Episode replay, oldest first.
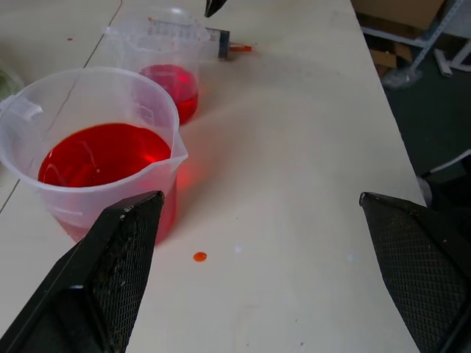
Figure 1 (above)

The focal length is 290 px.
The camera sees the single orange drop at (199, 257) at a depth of 9.1 inches.
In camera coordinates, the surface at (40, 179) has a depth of 7.3 inches.
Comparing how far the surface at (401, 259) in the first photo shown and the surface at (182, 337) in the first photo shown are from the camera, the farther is the surface at (182, 337) in the first photo shown.
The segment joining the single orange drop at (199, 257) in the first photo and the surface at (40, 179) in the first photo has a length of 4.9 inches.
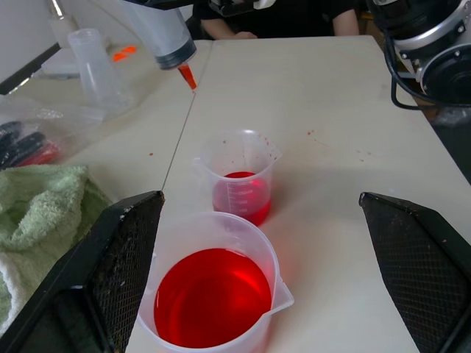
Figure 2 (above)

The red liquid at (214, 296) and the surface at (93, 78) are 16.2 inches apart.
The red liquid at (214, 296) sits 10.1 inches from the camera.
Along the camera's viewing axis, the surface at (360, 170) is 15.1 inches out.
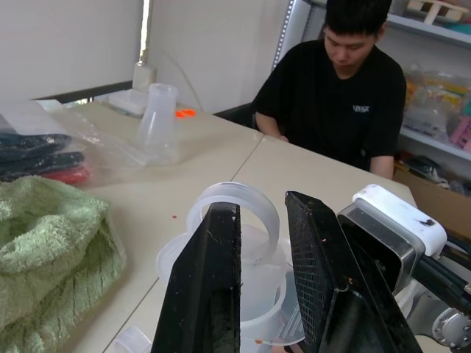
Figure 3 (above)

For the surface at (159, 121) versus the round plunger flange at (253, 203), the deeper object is the surface at (159, 121).
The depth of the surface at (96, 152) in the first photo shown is 8.8 inches.
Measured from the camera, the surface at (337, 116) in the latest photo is 39.9 inches away.
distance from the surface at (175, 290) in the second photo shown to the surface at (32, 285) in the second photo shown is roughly 4.9 inches
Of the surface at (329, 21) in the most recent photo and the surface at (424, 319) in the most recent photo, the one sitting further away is the surface at (329, 21) in the most recent photo.
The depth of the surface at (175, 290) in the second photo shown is 9.5 inches.
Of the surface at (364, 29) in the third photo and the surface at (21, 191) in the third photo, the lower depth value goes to the surface at (21, 191) in the third photo.
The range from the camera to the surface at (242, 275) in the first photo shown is 9.0 inches.
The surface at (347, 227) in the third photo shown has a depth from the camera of 5.6 inches.
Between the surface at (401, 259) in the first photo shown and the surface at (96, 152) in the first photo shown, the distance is 8.5 inches.
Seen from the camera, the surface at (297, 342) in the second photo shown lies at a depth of 9.6 inches.
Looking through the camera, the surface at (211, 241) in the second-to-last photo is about 9.4 inches away.
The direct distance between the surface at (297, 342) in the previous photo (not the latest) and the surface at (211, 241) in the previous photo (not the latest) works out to 4.5 inches.
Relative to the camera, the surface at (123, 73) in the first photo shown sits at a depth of 7.5 inches.
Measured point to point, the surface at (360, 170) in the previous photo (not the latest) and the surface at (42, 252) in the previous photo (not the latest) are 14.7 inches apart.
